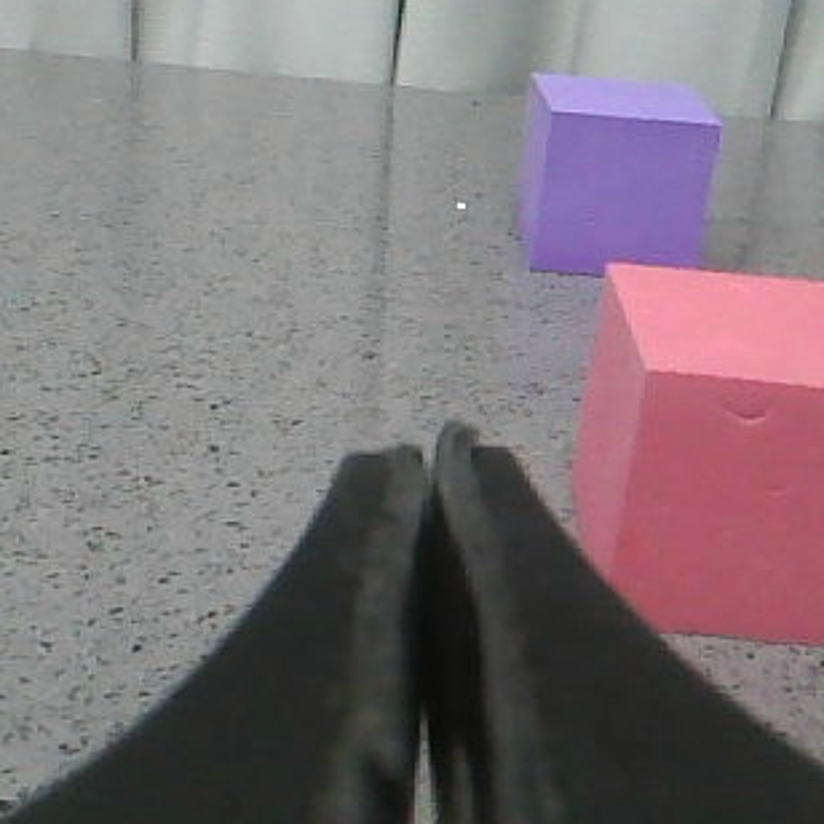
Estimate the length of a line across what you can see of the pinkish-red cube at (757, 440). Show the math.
True span ≈ 8.0 cm
Edge pixels: (738, 634), (773, 280)
Apparent span = √((773 − 738)² + (634 − 280)²) = 356 px
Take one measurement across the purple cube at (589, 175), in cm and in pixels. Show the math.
True span ≈ 6.6 cm
Edge pixels: (524, 170), (710, 185)
Apparent span = √((710 − 524)² + (185 − 170)²) = 187 px
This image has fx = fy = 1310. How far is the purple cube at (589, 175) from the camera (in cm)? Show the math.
Distance from the camera = focal length × true span ÷ apparent span = 1310 × 6.6 ÷ 187 = 46.2 cm
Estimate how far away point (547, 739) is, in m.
0.070
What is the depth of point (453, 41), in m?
0.712
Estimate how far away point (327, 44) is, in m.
0.712
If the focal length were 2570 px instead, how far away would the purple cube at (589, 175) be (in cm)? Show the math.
Distance from the camera = focal length × true span ÷ apparent span = 2570 × 6.6 ÷ 187 = 90.7 cm
